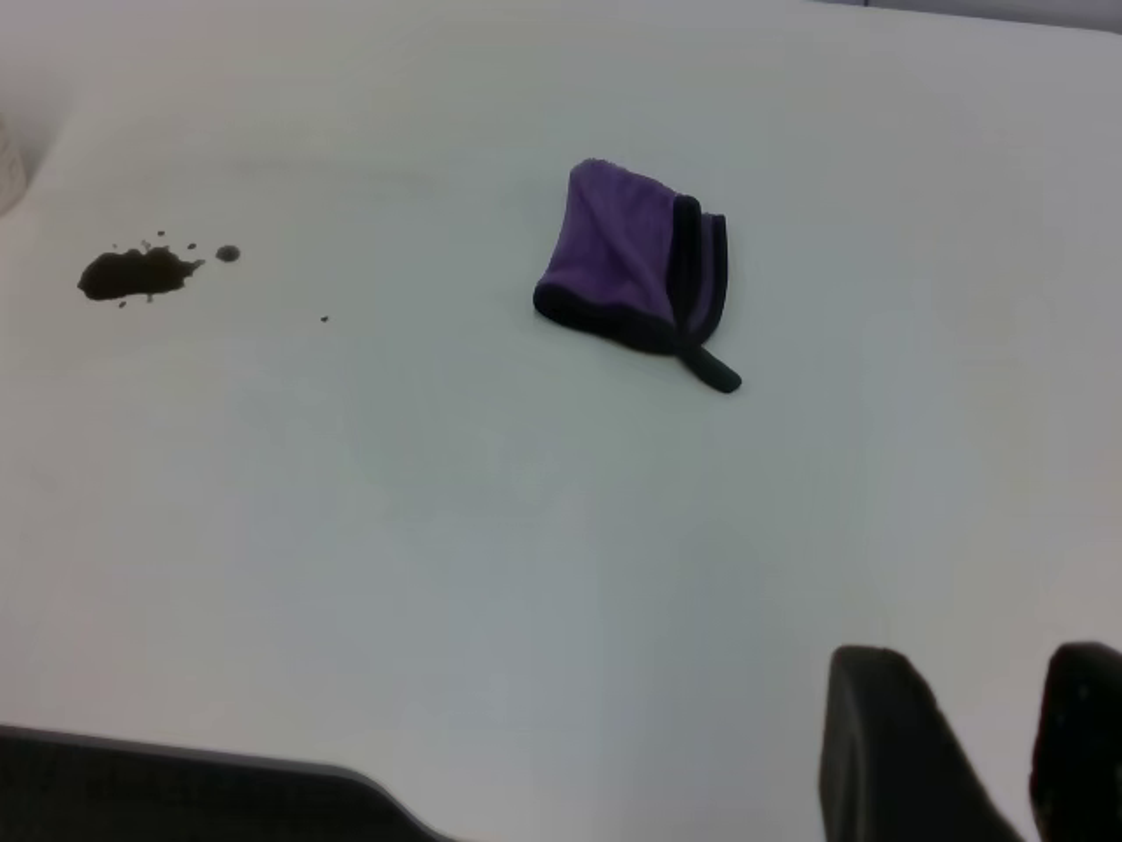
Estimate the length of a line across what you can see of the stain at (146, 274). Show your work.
Actual size: about 6.1 cm
Edges: (83, 274), (191, 274)
Size in pixels = 191 - 83 = 108 px
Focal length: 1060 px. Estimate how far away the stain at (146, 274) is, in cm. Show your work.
Depth = focal length * actual size / size in pixels = 1060 * 6.1 / 108 = 59.9 cm
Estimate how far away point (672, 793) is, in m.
0.464
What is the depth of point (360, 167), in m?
0.661
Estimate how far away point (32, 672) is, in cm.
49.0
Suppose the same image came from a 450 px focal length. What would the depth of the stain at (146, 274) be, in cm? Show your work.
Depth = focal length * actual size / size in pixels = 450 * 6.1 / 108 = 25.4 cm
